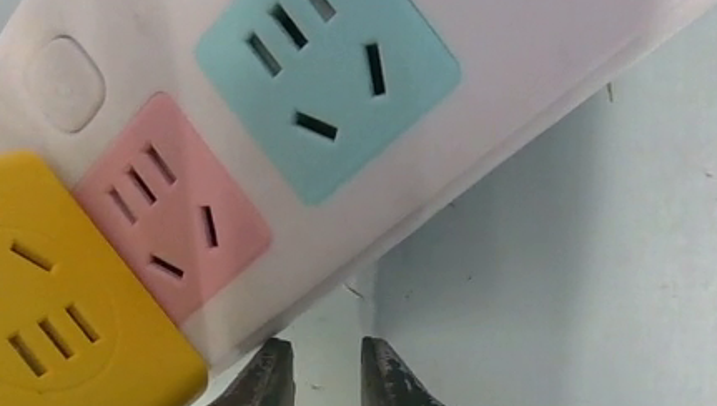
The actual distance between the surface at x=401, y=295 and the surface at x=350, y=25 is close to 6.2 centimetres.
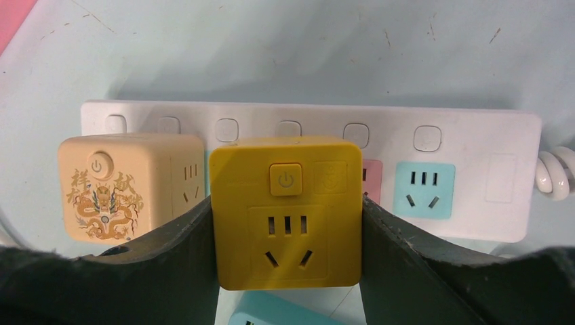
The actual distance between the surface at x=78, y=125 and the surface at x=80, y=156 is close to 12.9 centimetres.
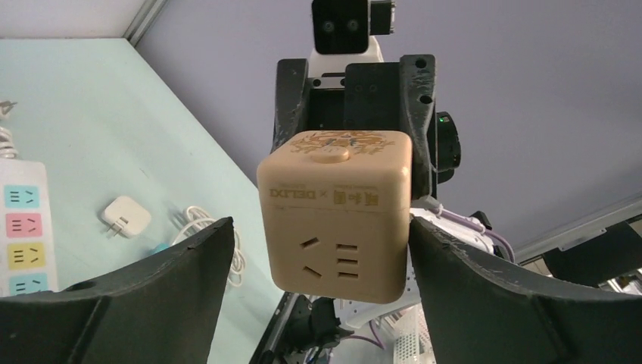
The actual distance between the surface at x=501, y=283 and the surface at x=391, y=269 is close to 5.1 centimetres.
